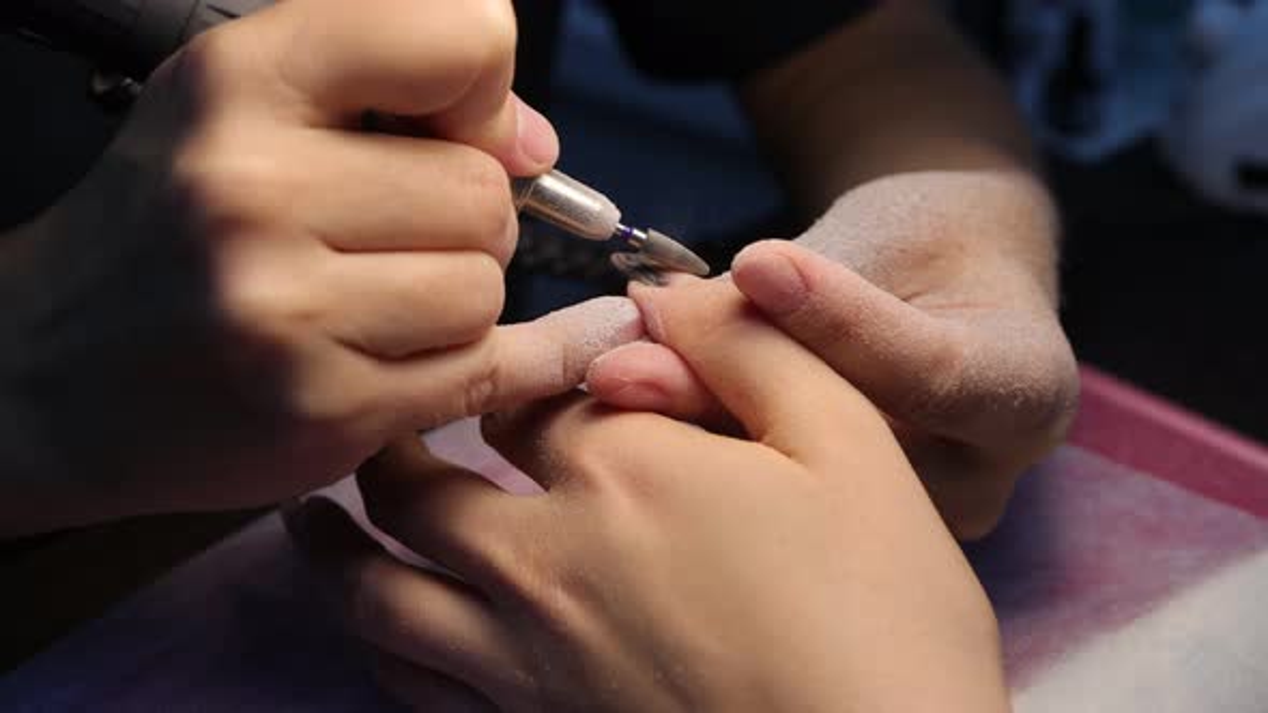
the nail drill handpiece depth from viewpoint ... 380 millimeters
